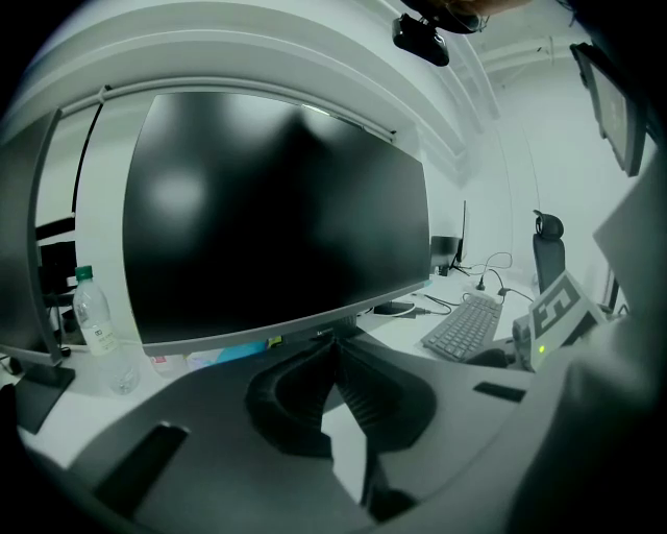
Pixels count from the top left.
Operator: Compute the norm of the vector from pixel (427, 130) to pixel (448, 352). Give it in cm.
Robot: About 149 cm, straight-line.
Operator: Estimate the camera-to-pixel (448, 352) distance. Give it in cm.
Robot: 24 cm or so.
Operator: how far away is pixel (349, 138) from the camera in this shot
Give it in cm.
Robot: It's about 21 cm away.
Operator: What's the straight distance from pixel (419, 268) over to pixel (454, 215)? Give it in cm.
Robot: Approximately 141 cm.
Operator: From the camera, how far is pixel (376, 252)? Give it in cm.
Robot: Looks like 26 cm.
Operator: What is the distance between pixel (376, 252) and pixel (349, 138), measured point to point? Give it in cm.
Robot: approx 19 cm
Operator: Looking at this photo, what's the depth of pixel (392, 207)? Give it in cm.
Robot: 27 cm, roughly.
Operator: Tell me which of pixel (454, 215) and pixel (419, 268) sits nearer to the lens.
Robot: Pixel (419, 268) is closer to the camera.
